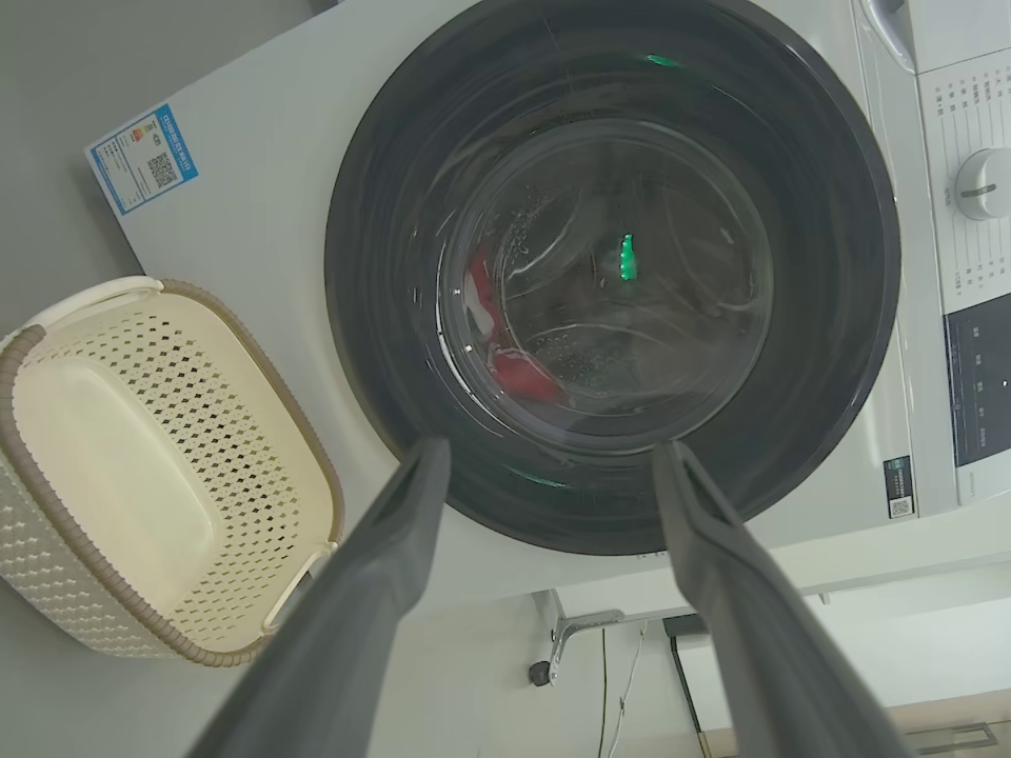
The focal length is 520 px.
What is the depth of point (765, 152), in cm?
40.1
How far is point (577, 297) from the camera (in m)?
0.50
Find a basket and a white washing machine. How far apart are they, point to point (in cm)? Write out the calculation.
Basket: at (125, 470), depth ≈ 46.3 cm
White washing machine: at (504, 343), depth ≈ 52.5 cm
Gap in the image plane ≈ 36.8 cm
Depth gap = 52.5 - 46.3 = 6.2 cm
Distance = √(gap in the image plane² + depth gap²) = √(36.8² + 6.2²) = 37.3 cm
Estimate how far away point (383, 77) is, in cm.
41.1
